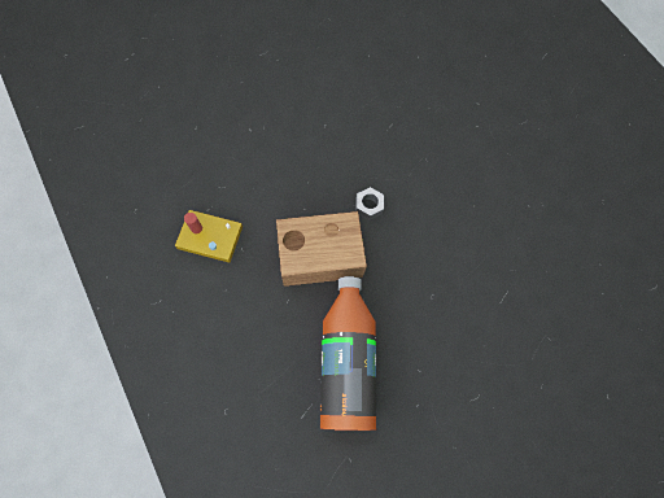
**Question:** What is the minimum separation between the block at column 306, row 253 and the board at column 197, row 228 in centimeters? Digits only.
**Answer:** 5.3

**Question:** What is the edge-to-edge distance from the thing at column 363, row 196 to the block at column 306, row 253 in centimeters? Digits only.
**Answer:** 1.8

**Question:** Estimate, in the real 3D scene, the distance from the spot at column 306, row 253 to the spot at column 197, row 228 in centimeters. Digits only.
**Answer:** 15.7

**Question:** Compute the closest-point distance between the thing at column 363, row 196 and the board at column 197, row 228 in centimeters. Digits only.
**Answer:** 16.5

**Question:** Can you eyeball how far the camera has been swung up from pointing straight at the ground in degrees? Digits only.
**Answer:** 19

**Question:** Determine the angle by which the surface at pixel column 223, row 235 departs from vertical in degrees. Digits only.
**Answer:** 89

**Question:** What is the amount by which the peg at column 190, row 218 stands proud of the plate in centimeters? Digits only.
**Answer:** 3.7

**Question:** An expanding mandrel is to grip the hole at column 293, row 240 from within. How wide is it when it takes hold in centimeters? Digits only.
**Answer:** 2.9

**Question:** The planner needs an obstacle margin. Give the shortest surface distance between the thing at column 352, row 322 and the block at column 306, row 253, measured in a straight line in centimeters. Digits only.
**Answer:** 0.8

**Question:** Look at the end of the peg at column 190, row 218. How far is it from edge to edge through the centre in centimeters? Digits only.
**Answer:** 1.7

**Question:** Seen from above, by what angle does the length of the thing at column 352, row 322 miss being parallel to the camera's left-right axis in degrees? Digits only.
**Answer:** 89

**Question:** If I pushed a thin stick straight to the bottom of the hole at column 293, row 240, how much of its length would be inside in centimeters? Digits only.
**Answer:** 2.3

